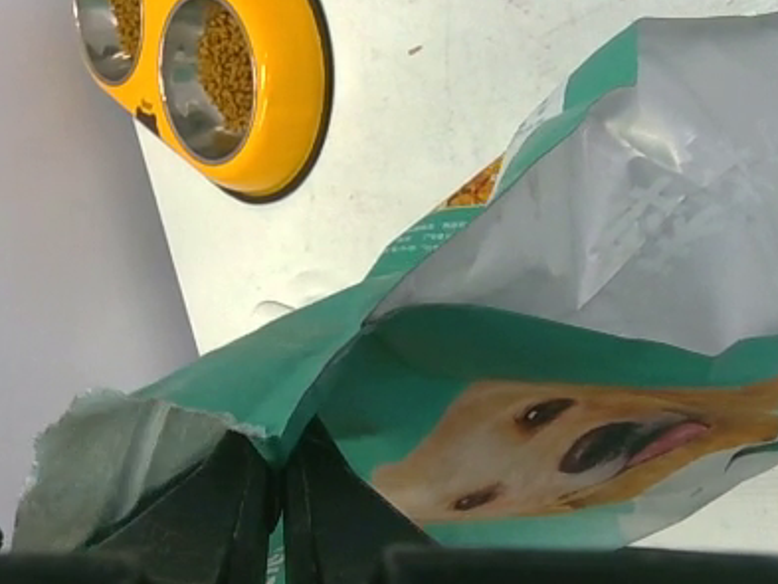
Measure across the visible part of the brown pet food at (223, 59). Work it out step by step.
Physical size: about 10.2 cm
Edge pixels: (218, 6), (232, 132)
Apparent size = sqrt((232 - 218)^2 + (132 - 6)^2) = 127 px
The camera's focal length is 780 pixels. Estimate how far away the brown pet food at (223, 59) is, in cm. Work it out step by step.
Distance from the camera = focal length * physical size / apparent size = 780 * 10.2 / 127 = 62.6 cm
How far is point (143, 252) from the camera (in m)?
0.882
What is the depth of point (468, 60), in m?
0.495
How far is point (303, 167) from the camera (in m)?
0.640
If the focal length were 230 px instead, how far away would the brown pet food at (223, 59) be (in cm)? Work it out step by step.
Distance from the camera = focal length * physical size / apparent size = 230 * 10.2 / 127 = 18.5 cm
